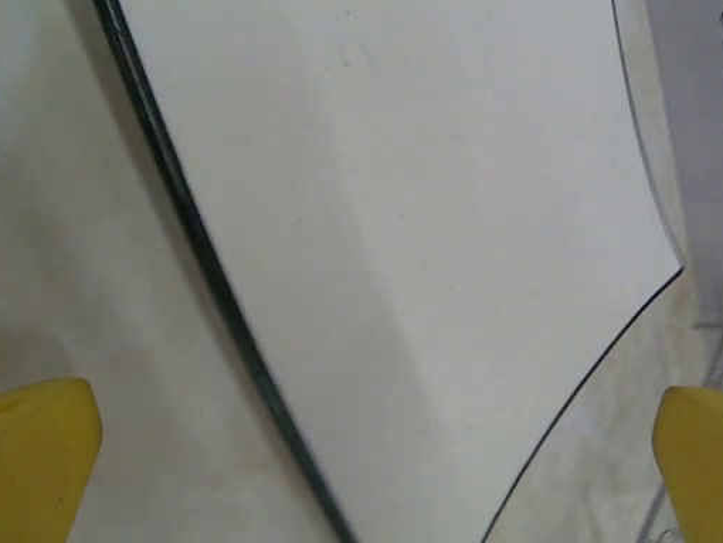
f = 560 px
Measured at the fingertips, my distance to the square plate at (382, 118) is 0.098 meters.
